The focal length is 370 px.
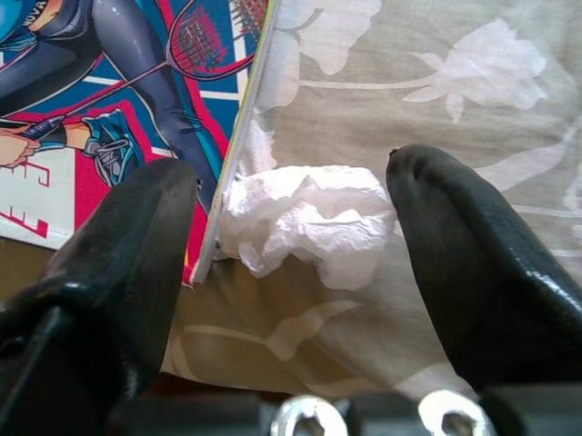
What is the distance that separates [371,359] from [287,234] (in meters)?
0.06

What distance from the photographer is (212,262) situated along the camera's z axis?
0.436 ft

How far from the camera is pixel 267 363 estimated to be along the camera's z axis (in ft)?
0.46

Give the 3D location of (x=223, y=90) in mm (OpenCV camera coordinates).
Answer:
(-25, -47, 137)

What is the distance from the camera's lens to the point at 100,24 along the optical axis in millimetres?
144

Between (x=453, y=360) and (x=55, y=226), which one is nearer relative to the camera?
(x=453, y=360)

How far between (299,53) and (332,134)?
38mm

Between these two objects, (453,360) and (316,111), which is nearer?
(453,360)

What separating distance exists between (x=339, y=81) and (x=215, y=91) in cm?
4.8

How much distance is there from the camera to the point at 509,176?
126 mm

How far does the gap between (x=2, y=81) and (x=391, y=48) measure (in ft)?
0.51

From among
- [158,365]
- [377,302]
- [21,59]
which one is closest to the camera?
[158,365]

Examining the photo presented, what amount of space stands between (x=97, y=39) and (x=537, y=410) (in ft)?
0.57

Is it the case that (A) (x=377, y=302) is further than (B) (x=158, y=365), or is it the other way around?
(A) (x=377, y=302)

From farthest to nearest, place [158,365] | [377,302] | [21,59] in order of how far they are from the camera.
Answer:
[21,59]
[377,302]
[158,365]

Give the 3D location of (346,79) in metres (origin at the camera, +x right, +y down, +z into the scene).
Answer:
(0.023, -0.053, 0.141)

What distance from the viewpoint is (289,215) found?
10.5cm

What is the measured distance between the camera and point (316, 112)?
13.9 centimetres

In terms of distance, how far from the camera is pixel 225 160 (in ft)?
0.44

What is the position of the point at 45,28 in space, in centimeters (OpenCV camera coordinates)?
(-9.9, -7.6, 14.8)

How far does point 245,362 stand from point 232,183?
0.07 m

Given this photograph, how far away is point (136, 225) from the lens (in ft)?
0.20

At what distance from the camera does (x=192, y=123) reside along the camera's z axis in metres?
0.14
